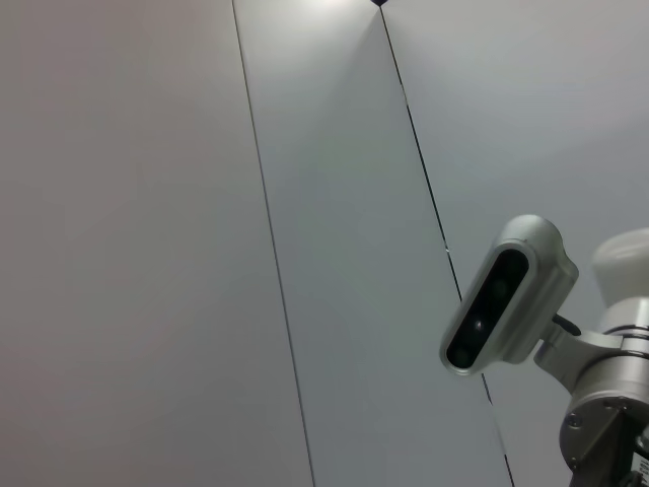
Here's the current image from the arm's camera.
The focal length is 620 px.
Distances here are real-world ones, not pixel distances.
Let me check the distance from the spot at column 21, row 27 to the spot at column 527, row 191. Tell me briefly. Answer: Close to 57.5 cm.
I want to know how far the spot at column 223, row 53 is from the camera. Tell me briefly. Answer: Its depth is about 72.0 cm.
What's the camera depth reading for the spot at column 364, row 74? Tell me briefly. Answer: Looks like 85.2 cm.
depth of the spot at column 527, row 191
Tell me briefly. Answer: I'd estimate 76.1 cm.
